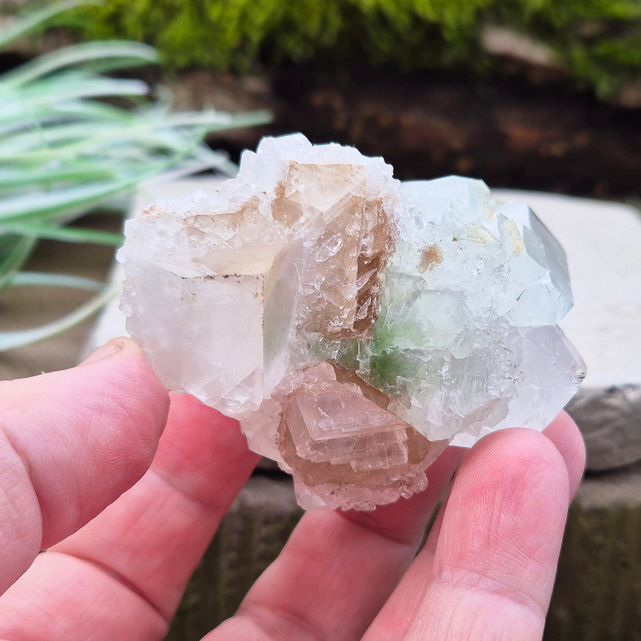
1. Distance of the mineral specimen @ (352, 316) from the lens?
14.7 centimeters
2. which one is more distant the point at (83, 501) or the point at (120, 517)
the point at (120, 517)
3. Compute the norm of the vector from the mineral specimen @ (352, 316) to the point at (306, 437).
2.2 centimeters
